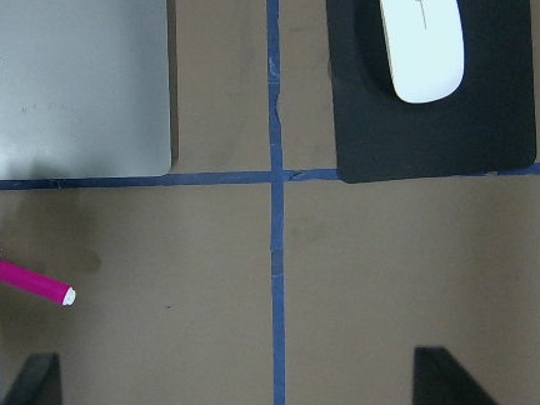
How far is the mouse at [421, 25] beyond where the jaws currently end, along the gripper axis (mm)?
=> Close to 303 mm.
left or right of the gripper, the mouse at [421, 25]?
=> For the mouse at [421, 25], it's right.
